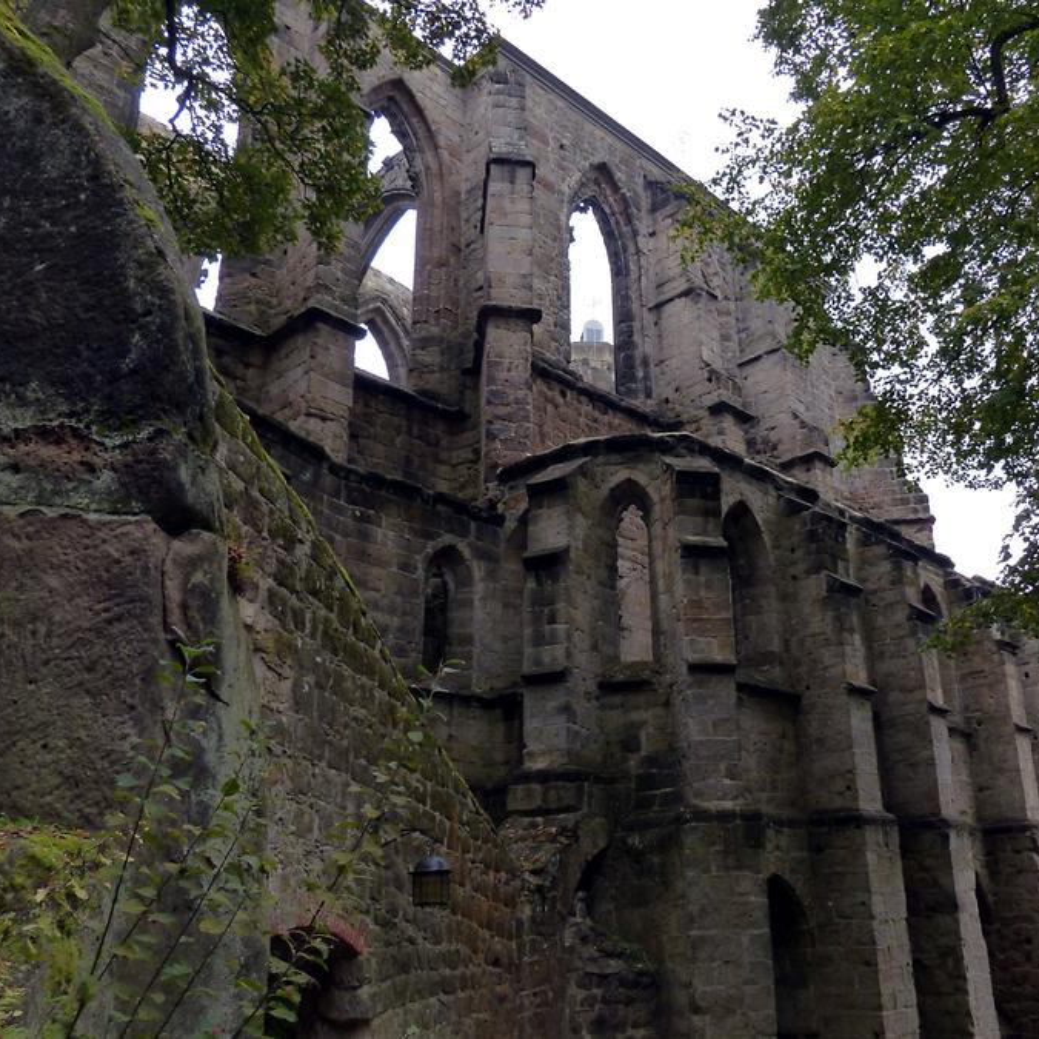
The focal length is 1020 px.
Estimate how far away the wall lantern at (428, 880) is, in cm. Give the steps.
Endpoints: (432, 854), (432, 907)
Physical size ≈ 30.4 cm
Apparent size = 907 - 854 = 53 px
Distance = focal length × physical size / apparent size = 1020 × 30.4 / 53 = 585.1 cm
